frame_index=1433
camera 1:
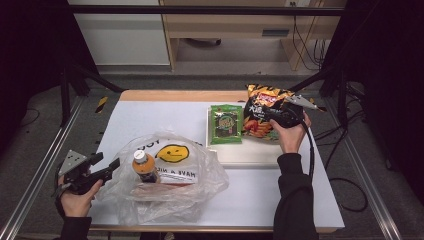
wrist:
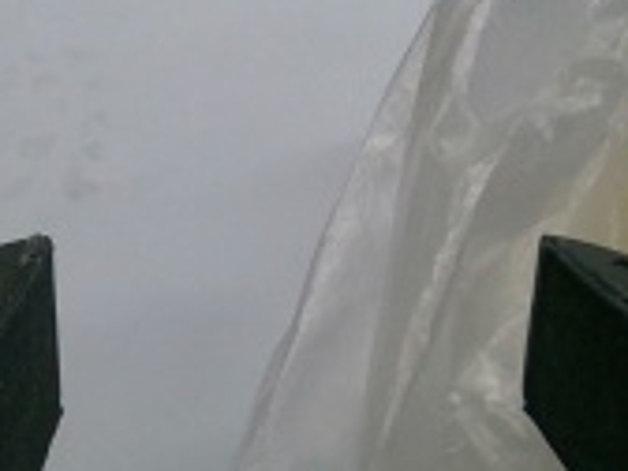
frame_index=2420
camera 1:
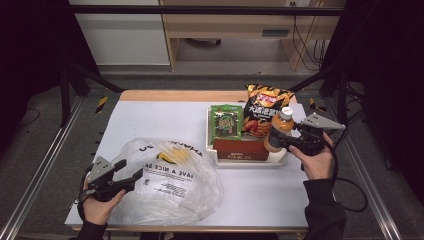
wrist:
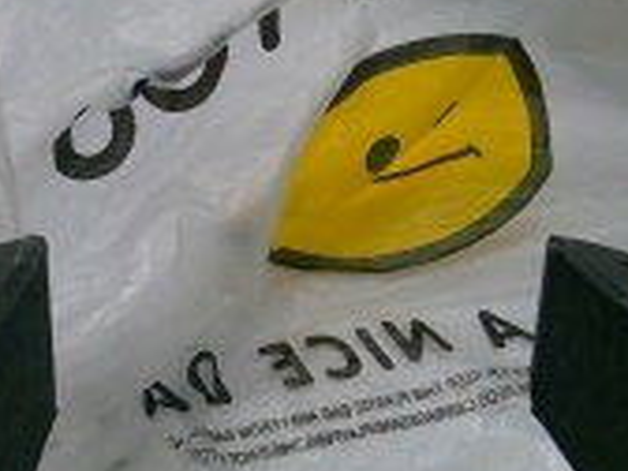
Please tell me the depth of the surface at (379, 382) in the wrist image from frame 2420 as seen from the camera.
Looks like 21.8 cm.
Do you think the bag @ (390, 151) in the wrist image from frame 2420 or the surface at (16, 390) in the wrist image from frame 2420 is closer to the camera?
Pretty sure it's the surface at (16, 390) in the wrist image from frame 2420.
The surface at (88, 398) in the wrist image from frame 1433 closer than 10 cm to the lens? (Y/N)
N.
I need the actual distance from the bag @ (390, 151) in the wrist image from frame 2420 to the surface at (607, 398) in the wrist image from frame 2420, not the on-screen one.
Just about 15.1 cm.
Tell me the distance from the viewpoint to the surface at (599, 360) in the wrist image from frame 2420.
Roughly 9.5 cm from the viewpoint.
